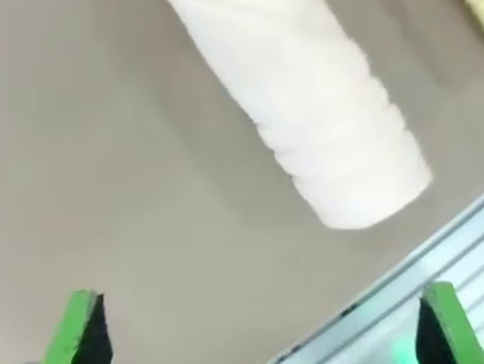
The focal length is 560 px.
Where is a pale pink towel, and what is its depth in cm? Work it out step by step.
Pixel: (281, 45)
Endpoints: (227, 90), (337, 19)
Span in the image = √((337 - 227)² + (90 - 19)²) = 131 px
Real span ≈ 7.2 cm
Distance = focal length · real span / span in the image = 560 · 7.2 / 131 = 30.8 cm
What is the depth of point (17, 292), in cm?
36.2
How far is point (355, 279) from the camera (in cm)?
37.9
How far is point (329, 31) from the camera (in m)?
0.295
